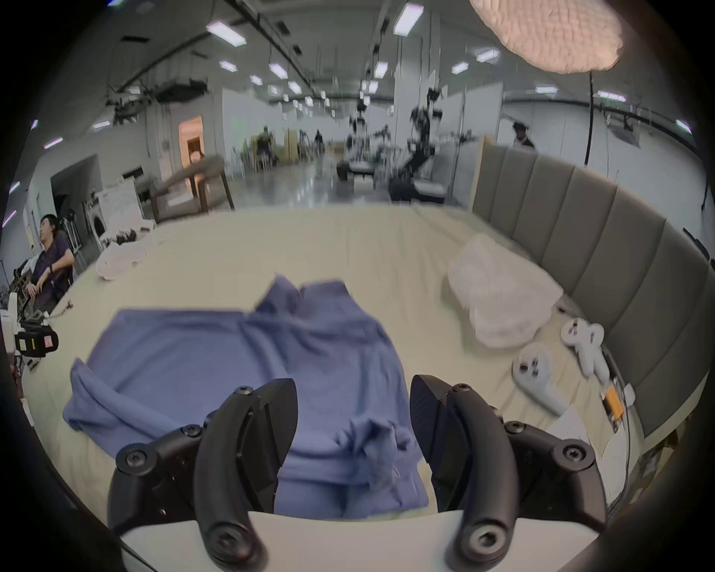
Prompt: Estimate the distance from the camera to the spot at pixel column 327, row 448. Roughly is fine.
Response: 8 in

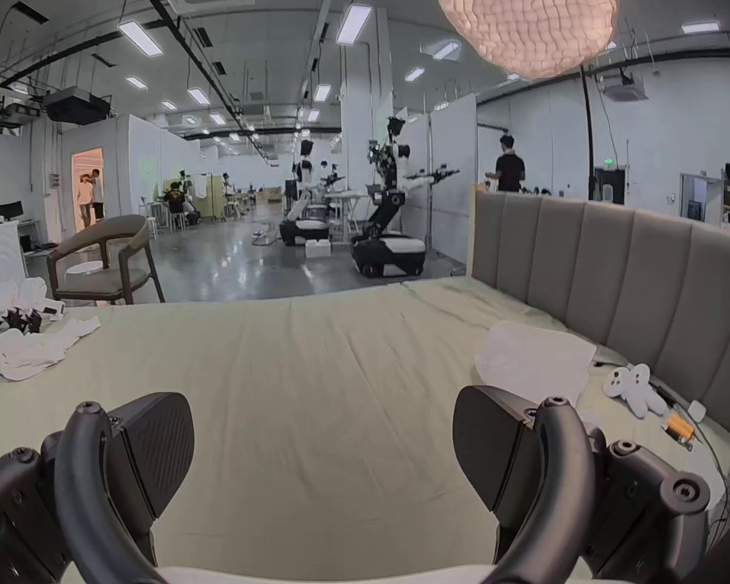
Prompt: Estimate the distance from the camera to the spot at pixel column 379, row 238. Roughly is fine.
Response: 107 in

